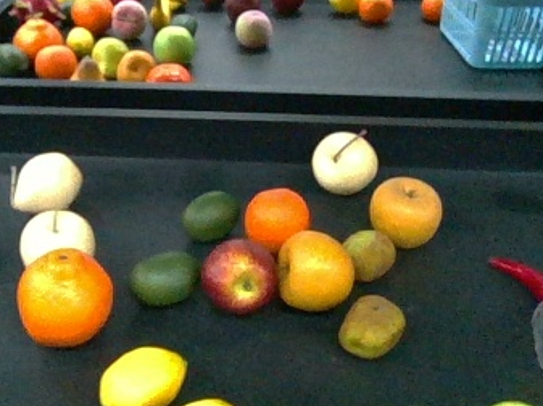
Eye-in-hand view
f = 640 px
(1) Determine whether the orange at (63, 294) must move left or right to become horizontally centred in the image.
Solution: Right
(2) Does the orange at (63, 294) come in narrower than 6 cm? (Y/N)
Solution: N
